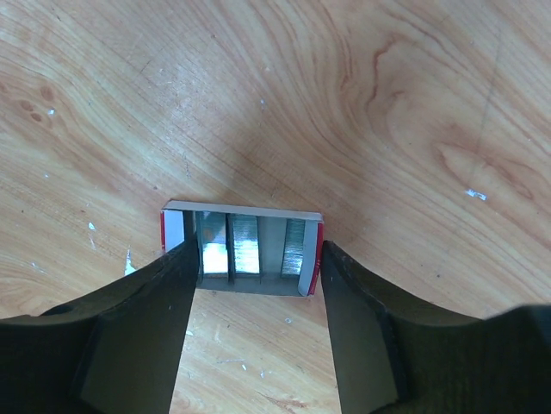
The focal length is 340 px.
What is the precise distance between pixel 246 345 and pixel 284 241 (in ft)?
0.219

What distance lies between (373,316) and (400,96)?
0.089 metres

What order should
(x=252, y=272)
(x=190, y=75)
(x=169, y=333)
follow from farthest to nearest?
(x=252, y=272)
(x=190, y=75)
(x=169, y=333)

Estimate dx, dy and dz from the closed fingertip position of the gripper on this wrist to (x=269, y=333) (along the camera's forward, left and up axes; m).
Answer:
(0.023, -0.005, -0.046)

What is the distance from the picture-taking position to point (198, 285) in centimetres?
15.4

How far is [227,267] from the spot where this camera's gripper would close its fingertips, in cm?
1.7

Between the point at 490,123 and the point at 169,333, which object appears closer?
the point at 169,333

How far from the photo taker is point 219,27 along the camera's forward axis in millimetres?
121

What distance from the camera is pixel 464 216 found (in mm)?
143

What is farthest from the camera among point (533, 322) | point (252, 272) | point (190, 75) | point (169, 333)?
point (252, 272)

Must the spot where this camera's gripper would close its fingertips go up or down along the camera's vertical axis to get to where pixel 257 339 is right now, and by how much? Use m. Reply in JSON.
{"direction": "down", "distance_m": 0.050}

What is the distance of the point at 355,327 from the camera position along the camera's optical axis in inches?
3.43

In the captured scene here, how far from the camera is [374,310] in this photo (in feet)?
0.247

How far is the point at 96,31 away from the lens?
0.123m

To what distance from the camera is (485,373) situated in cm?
4.1

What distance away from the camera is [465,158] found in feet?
0.440

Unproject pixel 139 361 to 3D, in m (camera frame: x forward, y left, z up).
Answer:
(0.084, 0.034, -0.040)

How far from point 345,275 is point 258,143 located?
63mm

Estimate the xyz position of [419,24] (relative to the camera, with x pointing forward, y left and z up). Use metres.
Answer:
(0.117, -0.052, 0.064)

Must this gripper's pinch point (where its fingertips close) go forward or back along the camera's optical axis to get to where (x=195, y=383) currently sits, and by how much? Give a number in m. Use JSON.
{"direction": "forward", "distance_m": 0.038}

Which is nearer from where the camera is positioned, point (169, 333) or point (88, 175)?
point (169, 333)

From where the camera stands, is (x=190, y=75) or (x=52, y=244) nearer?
(x=190, y=75)

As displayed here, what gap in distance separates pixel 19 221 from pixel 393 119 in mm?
171

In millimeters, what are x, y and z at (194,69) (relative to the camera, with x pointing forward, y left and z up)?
(126, 30, 51)

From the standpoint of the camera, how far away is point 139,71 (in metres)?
0.127

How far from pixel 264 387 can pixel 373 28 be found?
0.183 m

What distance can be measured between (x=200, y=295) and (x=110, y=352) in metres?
0.097
